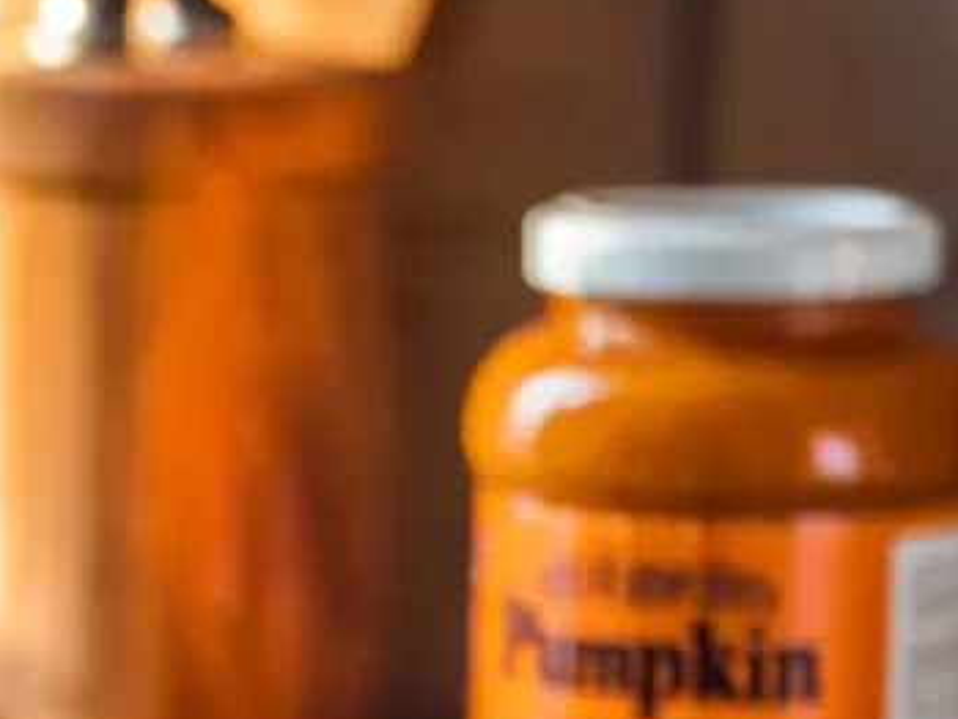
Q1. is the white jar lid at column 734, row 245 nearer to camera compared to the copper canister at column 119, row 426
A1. yes

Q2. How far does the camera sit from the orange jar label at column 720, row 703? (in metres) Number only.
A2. 0.917

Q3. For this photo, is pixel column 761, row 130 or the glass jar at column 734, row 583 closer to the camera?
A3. glass jar at column 734, row 583

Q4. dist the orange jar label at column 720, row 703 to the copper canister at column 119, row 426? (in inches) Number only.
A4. 6.4

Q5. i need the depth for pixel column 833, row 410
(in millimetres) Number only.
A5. 906

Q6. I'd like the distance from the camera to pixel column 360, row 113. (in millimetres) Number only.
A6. 1049

